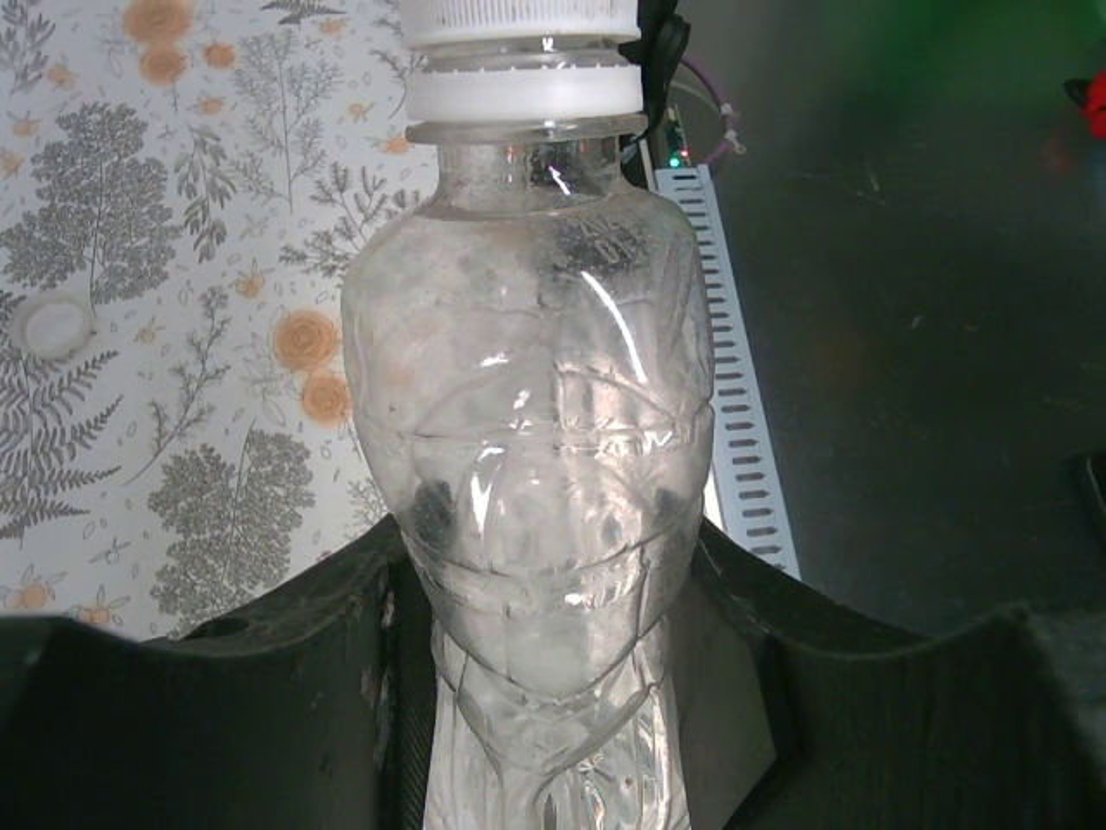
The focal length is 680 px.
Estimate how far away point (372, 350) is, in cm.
8.7
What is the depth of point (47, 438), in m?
0.383
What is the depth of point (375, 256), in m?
0.091
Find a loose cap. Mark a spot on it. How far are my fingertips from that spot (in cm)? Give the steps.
Where the fingertips would meet: pixel (552, 502), depth ≈ 14.9 cm
Loose cap: pixel (52, 325), depth ≈ 40.4 cm
Ahead = object depth − fingertip depth = 40.4 − 14.9 = 25.5 cm
Right of the fingertips ≈ -29.9 cm
Down from the fingertips ≈ -7.3 cm
Total distance = √(ahead² + right² + down²) = √(25.5² + (-29.9)² + (-7.3)²) = 40.0 cm
